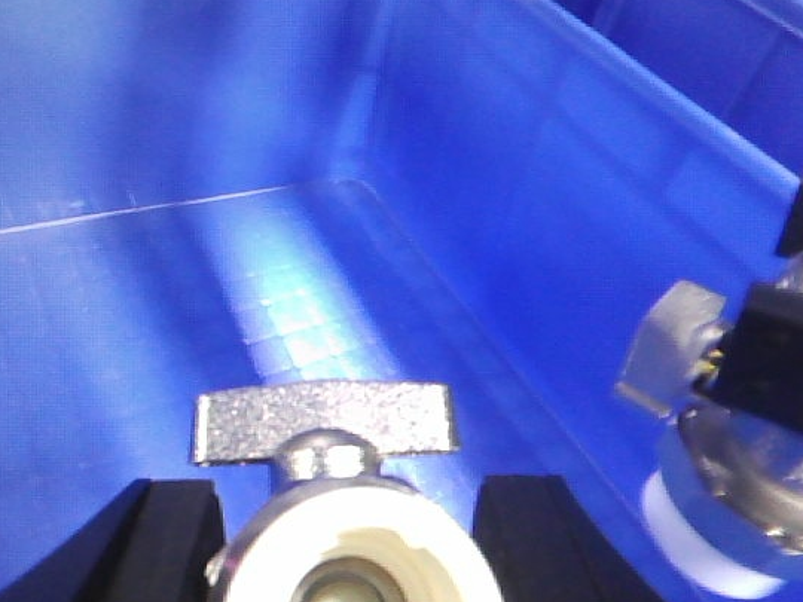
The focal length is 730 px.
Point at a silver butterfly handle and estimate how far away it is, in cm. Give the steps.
Position in the image: (323, 422)
Endpoints: (193, 439), (453, 419)
Apparent size = √((453 - 193)² + (439 - 419)²) = 261 px
Physical size ≈ 3.9 cm
Depth = focal length · physical size / apparent size = 730 · 3.9 / 261 = 10.9 cm
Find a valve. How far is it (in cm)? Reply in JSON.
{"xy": [354, 601], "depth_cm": 8.9}
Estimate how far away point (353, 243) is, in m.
0.419
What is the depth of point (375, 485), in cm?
9.6
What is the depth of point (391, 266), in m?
0.412
